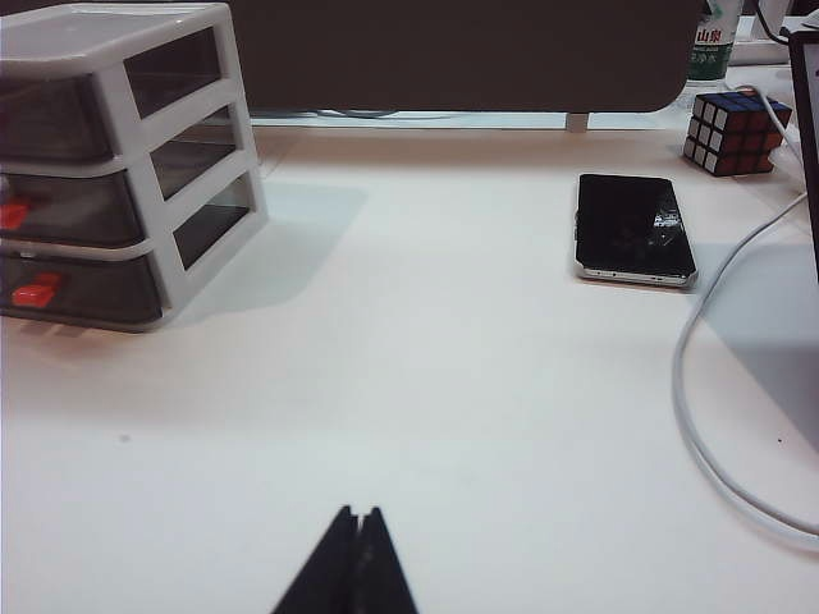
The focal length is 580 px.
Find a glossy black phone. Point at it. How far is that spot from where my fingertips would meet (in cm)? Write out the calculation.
Where the fingertips would meet: at (362, 531), depth ~ 9.6 cm
Glossy black phone: at (634, 228), depth ~ 43.0 cm
Forward = object depth - fingertip depth = 43.0 - 9.6 = 33.4 cm
Right of the fingertips ~ 16.9 cm
Down from the fingertips ~ -9.4 cm
Total distance = sqrt(forward**2 + right**2 + down**2) = sqrt(33.4**2 + 16.9**2 + (-9.4)**2) = 38.6 cm
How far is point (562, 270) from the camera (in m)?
0.407
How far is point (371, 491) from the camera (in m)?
0.261
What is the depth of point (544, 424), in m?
0.291
